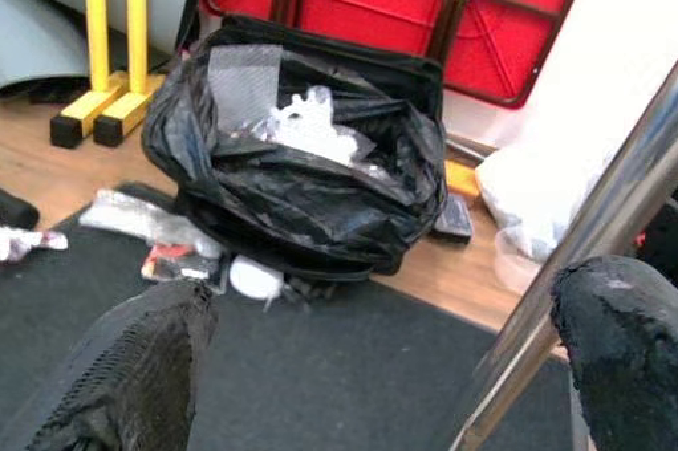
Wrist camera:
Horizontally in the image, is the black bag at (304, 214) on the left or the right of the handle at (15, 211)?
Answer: right
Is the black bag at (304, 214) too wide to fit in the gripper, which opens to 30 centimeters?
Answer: Yep
